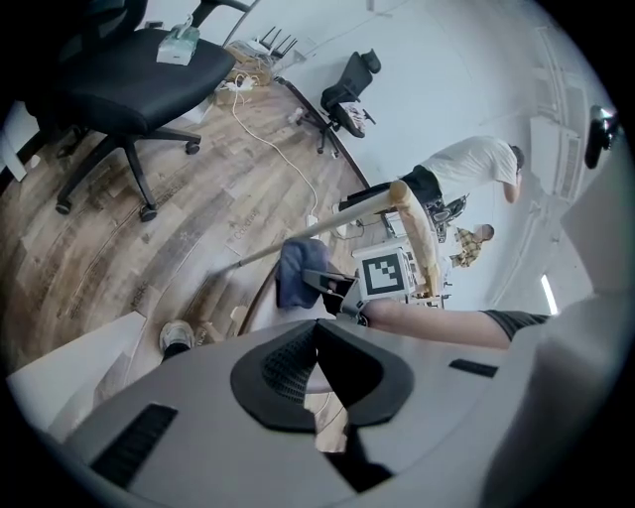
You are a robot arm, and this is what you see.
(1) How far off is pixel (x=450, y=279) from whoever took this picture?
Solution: 311.0 cm, roughly.
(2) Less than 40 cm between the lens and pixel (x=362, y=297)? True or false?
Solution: True
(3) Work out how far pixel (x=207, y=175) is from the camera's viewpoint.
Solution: Maybe 59.1 cm.
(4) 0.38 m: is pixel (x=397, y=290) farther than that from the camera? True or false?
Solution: False
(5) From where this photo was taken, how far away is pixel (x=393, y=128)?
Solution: Estimated at 151.2 cm.
